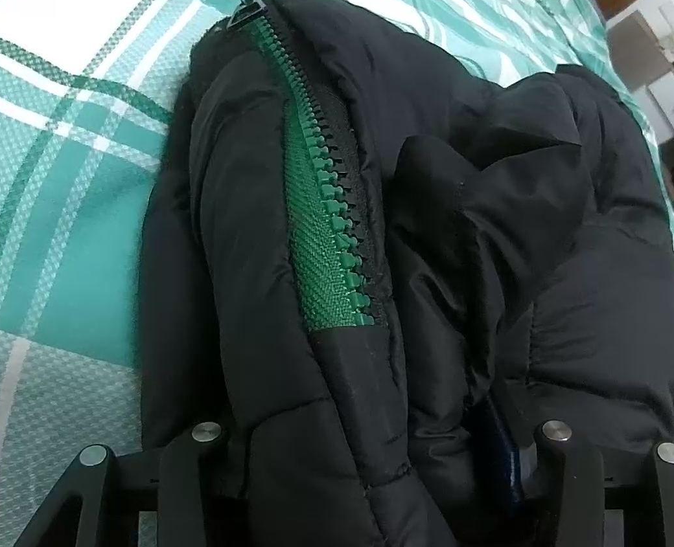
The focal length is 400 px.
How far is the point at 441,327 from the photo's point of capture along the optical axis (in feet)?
0.300

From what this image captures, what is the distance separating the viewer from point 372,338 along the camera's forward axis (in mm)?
79

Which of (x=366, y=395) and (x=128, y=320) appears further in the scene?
(x=128, y=320)

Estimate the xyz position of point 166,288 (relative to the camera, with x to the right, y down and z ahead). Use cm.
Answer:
(-4.6, 0.4, 10.0)

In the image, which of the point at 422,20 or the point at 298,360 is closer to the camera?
the point at 298,360

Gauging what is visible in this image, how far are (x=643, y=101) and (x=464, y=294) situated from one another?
6.470 ft

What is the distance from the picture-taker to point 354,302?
79 mm

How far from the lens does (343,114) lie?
0.302 ft

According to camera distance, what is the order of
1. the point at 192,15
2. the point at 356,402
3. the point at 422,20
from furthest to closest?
the point at 422,20, the point at 192,15, the point at 356,402

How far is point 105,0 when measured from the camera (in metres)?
0.120

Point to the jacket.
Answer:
[575,247]

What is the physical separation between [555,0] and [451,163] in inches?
51.05

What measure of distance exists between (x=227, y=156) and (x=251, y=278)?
1.27 inches

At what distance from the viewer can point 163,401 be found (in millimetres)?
91

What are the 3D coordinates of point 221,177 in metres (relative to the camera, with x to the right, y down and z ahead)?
(-0.028, -0.023, 0.093)

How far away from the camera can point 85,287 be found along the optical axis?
94 millimetres

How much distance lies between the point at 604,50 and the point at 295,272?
1554 mm

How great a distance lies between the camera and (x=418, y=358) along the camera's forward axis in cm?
8.9
